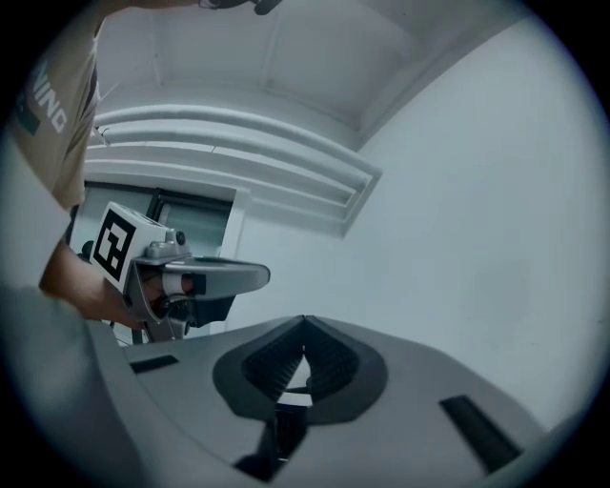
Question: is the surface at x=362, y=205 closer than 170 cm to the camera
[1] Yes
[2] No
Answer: 1

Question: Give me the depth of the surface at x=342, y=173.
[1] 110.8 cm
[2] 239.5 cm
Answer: 1

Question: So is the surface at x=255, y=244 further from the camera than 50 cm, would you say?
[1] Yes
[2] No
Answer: 1

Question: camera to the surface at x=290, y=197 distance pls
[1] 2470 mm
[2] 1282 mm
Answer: 2

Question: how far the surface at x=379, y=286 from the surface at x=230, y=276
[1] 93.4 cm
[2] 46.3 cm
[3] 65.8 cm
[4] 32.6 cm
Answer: 1

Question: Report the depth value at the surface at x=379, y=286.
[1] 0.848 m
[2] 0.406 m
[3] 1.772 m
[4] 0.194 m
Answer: 1

